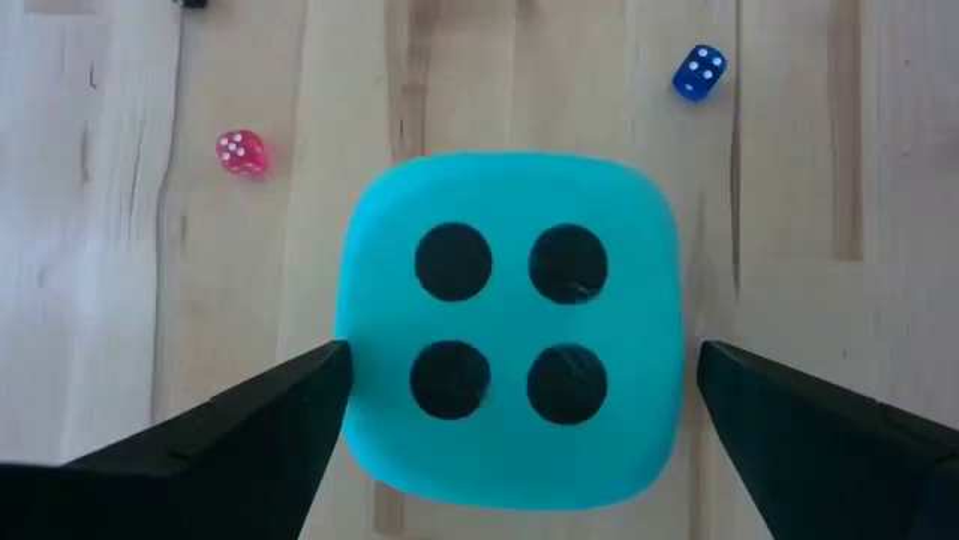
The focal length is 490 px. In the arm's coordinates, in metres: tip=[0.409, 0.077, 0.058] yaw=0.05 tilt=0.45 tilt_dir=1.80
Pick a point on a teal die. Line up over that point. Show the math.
Teal die: pixel (514, 324)
Where the gripper would land: (528, 359)
Gap right in the picture ≈ -0.003 m
Gap up in the picture ≈ 0.007 m
Picture right, in the arm's axes = (cos(yaw), sin(yaw)) = (cos(0.05), sin(0.05)) = (0.999, 0.050)
Picture up, in the arm's axes = (-sin(yaw), cos(yaw)) = (-0.050, 0.999)
Move = gap right × picture right + gap up × picture up = -0.003 × (0.999, 0.050) + 0.007 × (-0.050, 0.999) = (-0.003, 0.007) m
Goal = tip + move = (0.409, 0.077) + (-0.003, 0.007) = (0.406, 0.084) m
Length of the move = √((-0.003)² + 0.007²) = 0.008 m
Lined up already (within 0.02 m)? 0.008 < 0.02, so yes
